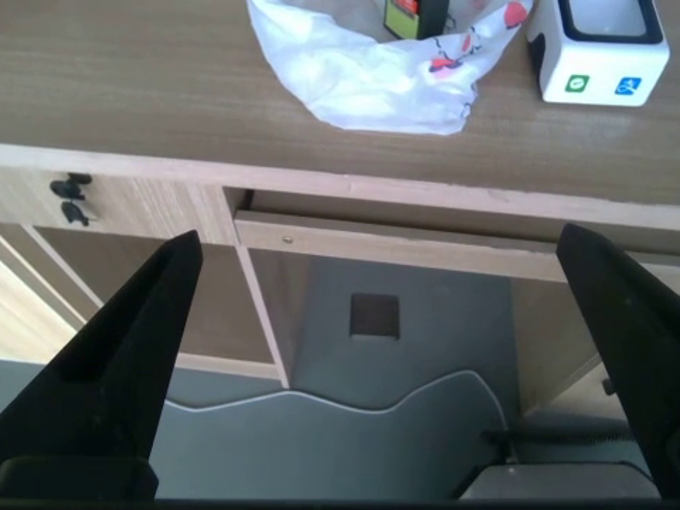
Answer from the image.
Question: I want to know how far the surface at x=115, y=60 is from the camera. (in metres) Just the number.
Answer: 0.481

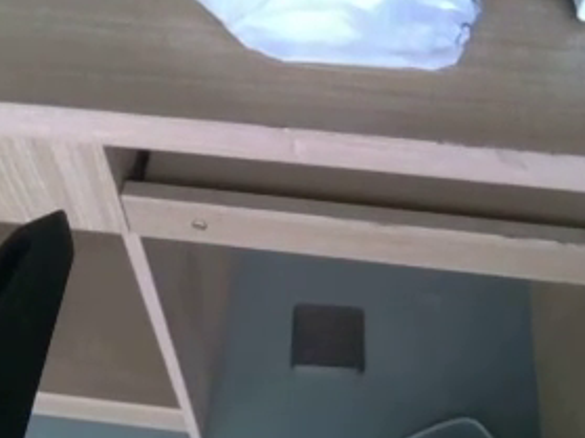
Question: I want to know how far the surface at x=523, y=189 is from the camera. (in metres) Just the number.
Answer: 0.477

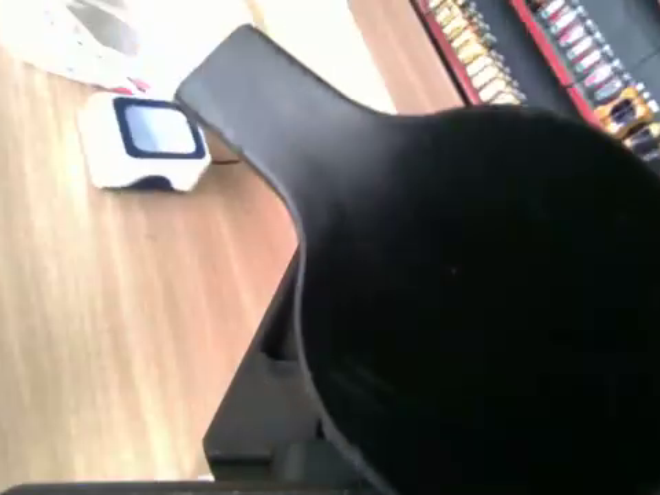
Question: I want to know how far the surface at x=161, y=451 is from the camera. (in metres) Just the number.
Answer: 0.441

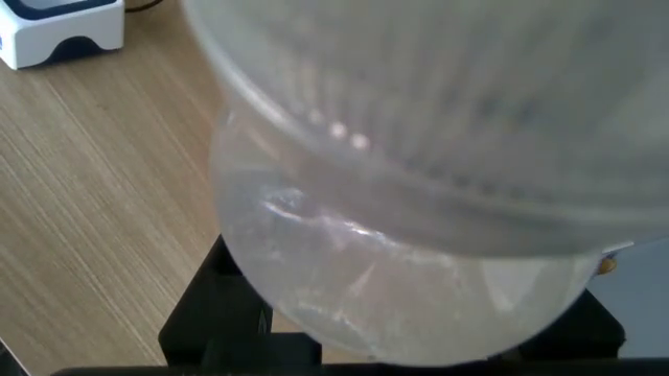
Question: I want to know how far the surface at x=114, y=141 is from the camera. (in metres) Just the number.
Answer: 0.354

